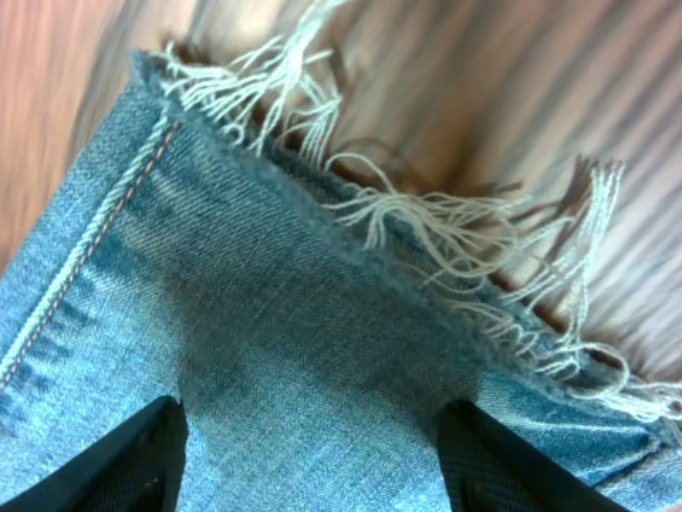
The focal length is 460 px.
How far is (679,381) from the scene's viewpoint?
8.8 cm

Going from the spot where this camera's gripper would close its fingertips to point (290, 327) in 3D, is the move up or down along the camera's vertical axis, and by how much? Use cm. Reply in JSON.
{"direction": "up", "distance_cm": 2.1}

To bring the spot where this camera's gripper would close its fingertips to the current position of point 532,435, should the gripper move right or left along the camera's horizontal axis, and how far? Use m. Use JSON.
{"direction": "right", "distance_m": 0.044}

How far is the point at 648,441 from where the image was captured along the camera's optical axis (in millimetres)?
93

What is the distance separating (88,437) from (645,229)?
11.9cm

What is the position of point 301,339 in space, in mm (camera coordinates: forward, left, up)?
(88, 8, -16)

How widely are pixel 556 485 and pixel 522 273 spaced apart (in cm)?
3.2

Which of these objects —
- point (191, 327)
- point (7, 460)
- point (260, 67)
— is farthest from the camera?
point (7, 460)

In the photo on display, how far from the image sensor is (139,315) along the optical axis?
0.087 meters

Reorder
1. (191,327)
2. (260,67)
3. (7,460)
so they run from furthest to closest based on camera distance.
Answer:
(7,460) > (191,327) > (260,67)

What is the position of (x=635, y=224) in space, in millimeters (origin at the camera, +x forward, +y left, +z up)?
(74, -46, 5)

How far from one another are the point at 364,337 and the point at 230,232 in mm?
31

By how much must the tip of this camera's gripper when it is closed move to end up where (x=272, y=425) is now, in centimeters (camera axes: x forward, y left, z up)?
(0.3, 0.9, -0.2)

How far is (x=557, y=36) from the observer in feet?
0.205

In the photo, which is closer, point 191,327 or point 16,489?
point 191,327

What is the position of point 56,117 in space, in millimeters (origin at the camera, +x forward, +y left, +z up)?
(72, 46, 23)

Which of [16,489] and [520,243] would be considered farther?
[16,489]

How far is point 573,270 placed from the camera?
7.9cm

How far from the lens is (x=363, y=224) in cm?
7.6

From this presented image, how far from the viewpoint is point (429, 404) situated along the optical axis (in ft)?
0.302

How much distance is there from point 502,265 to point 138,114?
64mm

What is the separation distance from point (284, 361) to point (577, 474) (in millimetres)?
64

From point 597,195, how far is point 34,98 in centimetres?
9.0

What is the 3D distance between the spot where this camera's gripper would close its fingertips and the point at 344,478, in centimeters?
1.8

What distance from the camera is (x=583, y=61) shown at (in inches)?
2.51

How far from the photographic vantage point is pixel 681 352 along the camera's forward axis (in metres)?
0.085

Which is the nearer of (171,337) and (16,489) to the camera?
(171,337)
